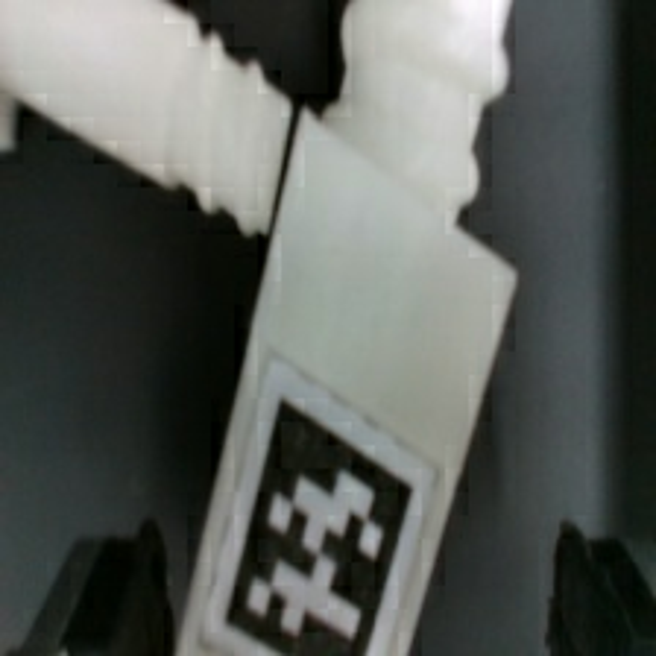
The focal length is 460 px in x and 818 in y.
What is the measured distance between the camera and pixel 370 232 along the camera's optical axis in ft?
0.20

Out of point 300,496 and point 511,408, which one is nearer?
point 300,496

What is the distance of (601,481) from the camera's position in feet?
0.31

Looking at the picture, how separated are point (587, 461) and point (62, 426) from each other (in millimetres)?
101

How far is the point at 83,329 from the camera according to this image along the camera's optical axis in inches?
3.25

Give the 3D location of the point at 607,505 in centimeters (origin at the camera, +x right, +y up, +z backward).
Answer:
(5.7, -2.1, -9.5)

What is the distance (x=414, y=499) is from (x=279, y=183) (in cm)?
3.2

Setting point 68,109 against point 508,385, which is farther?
point 508,385

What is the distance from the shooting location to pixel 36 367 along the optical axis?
8.3 cm

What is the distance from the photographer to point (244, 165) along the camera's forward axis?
2.61 inches

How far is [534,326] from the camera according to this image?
0.09 meters

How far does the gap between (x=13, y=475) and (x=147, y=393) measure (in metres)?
0.03

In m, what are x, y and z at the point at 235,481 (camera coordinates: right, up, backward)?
(-0.013, -0.012, -0.064)

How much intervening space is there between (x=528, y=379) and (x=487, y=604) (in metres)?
0.03

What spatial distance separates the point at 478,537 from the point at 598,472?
25 millimetres

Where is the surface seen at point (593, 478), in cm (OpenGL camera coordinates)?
(5.3, -1.8, -9.4)

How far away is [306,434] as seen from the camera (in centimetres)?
6.4

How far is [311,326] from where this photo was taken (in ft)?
0.20

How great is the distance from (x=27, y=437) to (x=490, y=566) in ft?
0.30

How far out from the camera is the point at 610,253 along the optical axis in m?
0.09
